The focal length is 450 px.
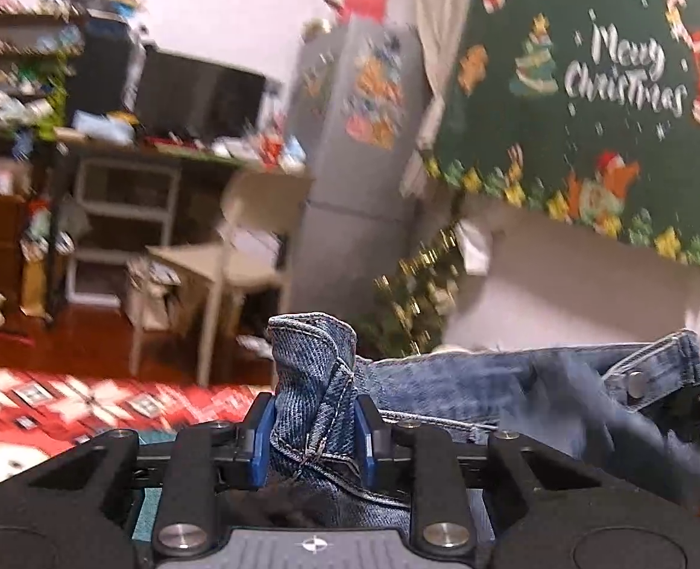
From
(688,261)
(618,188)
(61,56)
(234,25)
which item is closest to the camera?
(688,261)

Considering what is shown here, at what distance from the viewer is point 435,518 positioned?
64mm

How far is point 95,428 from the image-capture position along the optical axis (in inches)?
14.43

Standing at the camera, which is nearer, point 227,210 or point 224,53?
point 227,210

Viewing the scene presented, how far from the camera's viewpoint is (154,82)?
1.741 m

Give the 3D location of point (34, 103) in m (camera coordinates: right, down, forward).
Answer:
(-1.276, -0.767, 1.399)

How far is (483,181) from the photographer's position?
1.474 metres

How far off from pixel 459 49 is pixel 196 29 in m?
1.191

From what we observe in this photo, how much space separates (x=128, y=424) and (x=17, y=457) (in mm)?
125

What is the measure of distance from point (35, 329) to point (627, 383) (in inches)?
72.11

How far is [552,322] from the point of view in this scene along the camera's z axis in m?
1.395

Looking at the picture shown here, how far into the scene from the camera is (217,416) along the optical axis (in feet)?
1.514

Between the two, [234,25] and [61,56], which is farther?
[234,25]

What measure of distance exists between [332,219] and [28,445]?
5.210 feet

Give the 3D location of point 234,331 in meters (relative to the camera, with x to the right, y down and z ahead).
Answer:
(-0.495, 0.203, 1.883)

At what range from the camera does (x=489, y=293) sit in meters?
1.657

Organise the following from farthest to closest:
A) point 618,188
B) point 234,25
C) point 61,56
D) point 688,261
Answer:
1. point 234,25
2. point 61,56
3. point 618,188
4. point 688,261

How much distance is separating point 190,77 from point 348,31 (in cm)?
75.9

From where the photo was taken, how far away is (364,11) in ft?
5.414

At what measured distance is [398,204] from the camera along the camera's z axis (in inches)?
75.68

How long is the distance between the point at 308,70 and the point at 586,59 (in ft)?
4.157

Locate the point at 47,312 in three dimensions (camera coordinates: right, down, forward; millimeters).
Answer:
(-1167, 101, 1451)

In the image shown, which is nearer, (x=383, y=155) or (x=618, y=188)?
(x=618, y=188)
